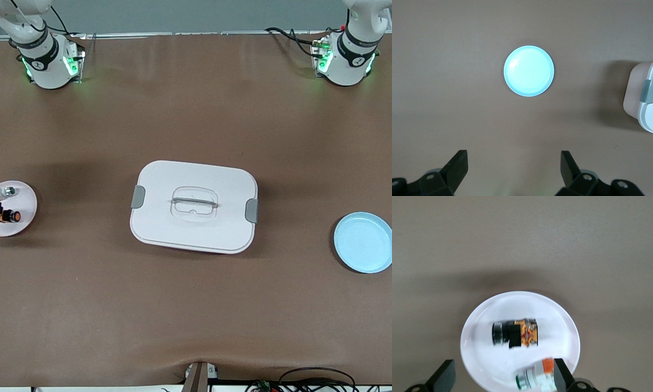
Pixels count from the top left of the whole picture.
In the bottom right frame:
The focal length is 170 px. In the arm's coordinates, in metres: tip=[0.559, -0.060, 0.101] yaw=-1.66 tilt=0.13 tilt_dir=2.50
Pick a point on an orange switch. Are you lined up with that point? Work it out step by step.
Orange switch: pixel (515, 332)
Spot straight below the gripper: (510, 329)
Error right in the picture: about 0.007 m
Error up in the picture: about -0.003 m
Picture right, in the arm's axes = (cos(yaw), sin(yaw)) = (cos(-1.66), sin(-1.66)) = (-0.089, -0.996)
Picture up, in the arm's axes = (-sin(yaw), cos(yaw)) = (0.996, -0.089)
Move = error right * picture right + error up * picture up = 0.007 * (-0.089, -0.996) + (-0.003) * (0.996, -0.089) = (-0.004, -0.007) m
Target = tip + move = (0.559, -0.060) + (-0.004, -0.007) = (0.555, -0.067) m
Length of the move = sqrt((-0.004)^2 + (-0.007)^2) = 0.008 m
Lined up (within 0.02 m)? 0.008 < 0.02, so yes
